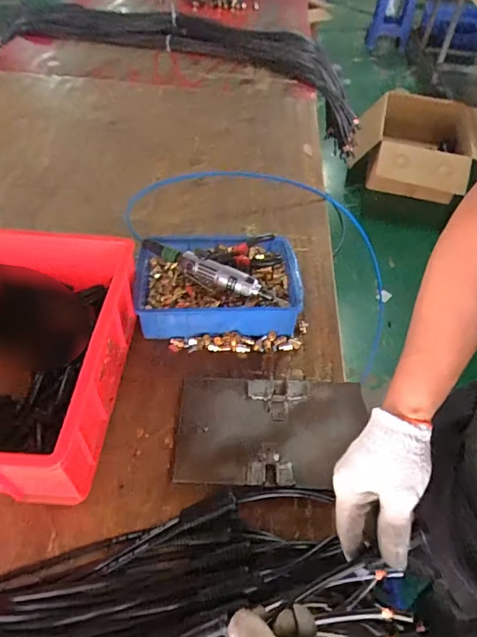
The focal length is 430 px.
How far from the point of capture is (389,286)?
200.7 centimetres

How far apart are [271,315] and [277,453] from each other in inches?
8.95

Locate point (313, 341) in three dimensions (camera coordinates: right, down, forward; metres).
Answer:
(0.140, 0.042, 0.798)

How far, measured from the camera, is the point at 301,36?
1981 mm

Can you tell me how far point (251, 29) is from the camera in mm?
1813

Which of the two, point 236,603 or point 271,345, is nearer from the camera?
point 236,603

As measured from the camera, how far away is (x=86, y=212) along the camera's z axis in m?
1.106

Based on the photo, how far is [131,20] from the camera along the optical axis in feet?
6.004

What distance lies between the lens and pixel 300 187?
3.442 feet

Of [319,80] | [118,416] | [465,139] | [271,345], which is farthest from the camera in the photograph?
[465,139]

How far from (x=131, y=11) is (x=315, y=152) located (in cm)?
135.8

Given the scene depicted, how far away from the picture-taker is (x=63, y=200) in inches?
42.68

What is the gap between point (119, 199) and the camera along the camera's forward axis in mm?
1124

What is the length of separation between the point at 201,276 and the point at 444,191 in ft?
5.984

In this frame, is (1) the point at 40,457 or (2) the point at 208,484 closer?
(1) the point at 40,457

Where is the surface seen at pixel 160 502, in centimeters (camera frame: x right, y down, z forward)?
(-10.7, 25.3, 59.1)

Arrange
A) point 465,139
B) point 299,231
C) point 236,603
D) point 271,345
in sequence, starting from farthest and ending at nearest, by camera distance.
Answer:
point 465,139 → point 299,231 → point 271,345 → point 236,603

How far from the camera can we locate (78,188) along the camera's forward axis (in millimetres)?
1080

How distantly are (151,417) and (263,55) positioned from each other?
1.476 m

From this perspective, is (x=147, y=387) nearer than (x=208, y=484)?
No

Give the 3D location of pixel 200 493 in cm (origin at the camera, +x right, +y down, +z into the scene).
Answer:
(-5.2, 23.9, 58.8)

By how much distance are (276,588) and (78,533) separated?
0.261 meters

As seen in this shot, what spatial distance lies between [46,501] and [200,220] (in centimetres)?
66.2
